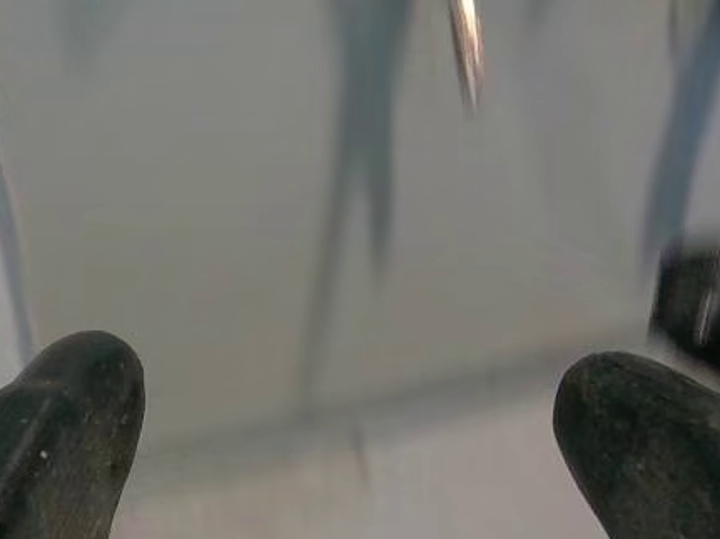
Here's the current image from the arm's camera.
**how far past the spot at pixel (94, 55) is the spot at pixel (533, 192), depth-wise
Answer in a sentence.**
Along the viewing axis, the spot at pixel (533, 192) lies beyond the spot at pixel (94, 55) by 60 millimetres.

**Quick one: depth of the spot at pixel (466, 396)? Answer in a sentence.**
The camera is separated from the spot at pixel (466, 396) by 221 millimetres.

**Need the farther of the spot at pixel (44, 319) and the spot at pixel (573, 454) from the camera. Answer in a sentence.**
As for the spot at pixel (44, 319) and the spot at pixel (573, 454), the farther away is the spot at pixel (44, 319).

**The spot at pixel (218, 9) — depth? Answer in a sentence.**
From the lens, the spot at pixel (218, 9) is about 161 millimetres away.

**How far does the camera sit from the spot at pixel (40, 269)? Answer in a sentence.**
From where the picture was taken, the spot at pixel (40, 269) is about 156 millimetres away.

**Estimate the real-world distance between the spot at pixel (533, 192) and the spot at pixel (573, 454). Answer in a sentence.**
Measured point to point, the spot at pixel (533, 192) and the spot at pixel (573, 454) are 124 millimetres apart.

